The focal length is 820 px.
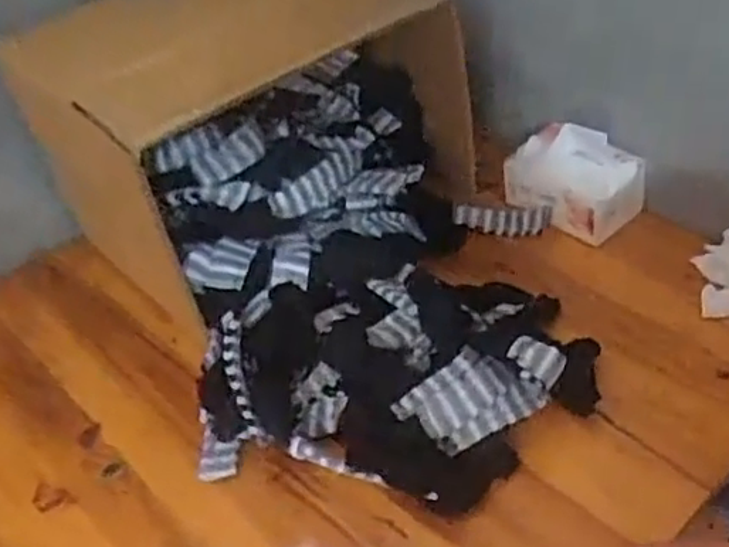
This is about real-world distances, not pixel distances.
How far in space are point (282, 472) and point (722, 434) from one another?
14.72 inches

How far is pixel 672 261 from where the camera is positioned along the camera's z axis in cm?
81.9

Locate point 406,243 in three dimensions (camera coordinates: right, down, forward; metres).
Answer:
(0.044, -0.031, 0.841)

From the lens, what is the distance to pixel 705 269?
767 mm

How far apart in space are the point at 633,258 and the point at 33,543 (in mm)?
605

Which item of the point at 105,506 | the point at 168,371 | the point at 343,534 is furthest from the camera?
the point at 168,371

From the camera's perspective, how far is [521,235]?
0.885m

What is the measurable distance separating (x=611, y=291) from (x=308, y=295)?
29.8 cm

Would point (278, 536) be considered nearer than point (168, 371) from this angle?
Yes

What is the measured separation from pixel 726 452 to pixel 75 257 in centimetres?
72.5

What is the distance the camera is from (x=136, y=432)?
78.0 centimetres

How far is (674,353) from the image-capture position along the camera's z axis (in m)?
0.724

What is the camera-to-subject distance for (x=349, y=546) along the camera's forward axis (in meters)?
0.649

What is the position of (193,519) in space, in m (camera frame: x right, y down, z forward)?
(-0.139, 0.203, 0.697)

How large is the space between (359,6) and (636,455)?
0.545 m

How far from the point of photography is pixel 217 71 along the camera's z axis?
3.158 feet

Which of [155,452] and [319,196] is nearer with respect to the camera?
[155,452]

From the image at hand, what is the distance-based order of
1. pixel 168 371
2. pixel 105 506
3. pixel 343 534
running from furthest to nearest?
pixel 168 371 > pixel 105 506 > pixel 343 534

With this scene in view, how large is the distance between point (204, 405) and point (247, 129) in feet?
0.886

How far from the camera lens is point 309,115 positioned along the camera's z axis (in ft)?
2.940

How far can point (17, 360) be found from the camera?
0.868 meters

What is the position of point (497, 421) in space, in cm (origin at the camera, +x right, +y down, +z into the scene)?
(11.0, 12.3, 67.1)

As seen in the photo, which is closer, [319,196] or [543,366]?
[543,366]
